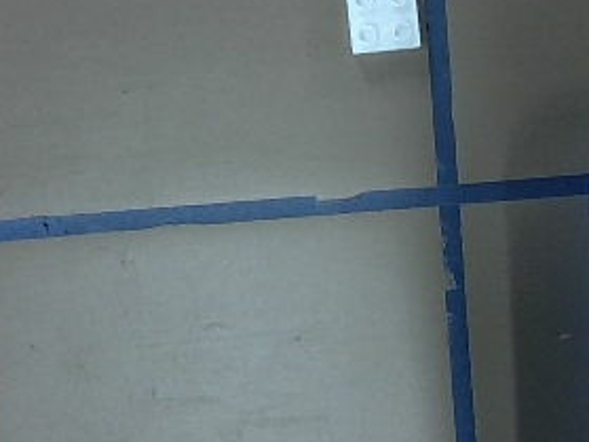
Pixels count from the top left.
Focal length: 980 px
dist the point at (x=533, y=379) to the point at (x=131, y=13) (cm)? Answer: around 26.1 cm
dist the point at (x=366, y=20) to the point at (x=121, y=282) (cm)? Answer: around 17.4 cm
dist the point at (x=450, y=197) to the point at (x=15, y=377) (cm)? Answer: around 23.0 cm
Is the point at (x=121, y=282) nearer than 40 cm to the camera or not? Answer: no
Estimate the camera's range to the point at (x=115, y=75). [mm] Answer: around 475 mm
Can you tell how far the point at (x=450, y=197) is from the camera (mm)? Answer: around 467 mm
